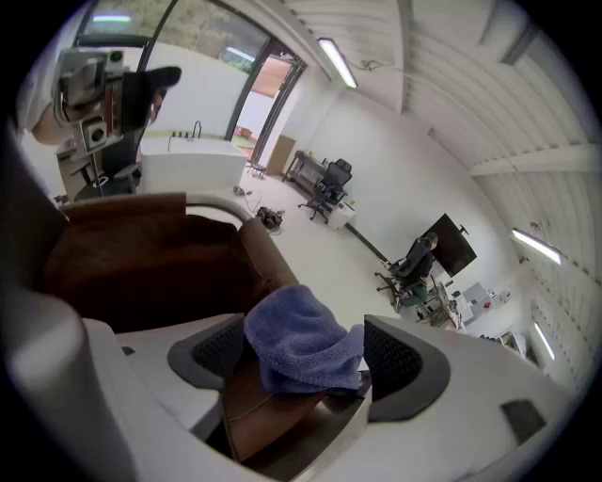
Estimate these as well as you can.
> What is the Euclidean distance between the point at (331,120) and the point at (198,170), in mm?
Around 2900mm.
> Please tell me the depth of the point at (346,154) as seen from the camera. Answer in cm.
Approximately 279.5cm.
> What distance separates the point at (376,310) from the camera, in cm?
Close to 202.2cm.
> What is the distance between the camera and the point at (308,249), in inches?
86.3in.
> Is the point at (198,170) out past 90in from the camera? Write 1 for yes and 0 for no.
0
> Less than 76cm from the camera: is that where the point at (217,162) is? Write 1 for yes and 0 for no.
0
